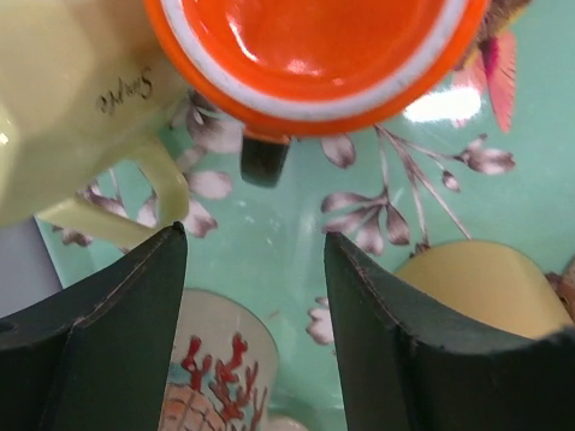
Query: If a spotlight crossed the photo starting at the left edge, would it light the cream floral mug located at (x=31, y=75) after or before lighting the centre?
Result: before
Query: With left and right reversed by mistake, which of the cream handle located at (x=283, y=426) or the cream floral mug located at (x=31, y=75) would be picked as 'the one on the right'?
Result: the cream floral mug
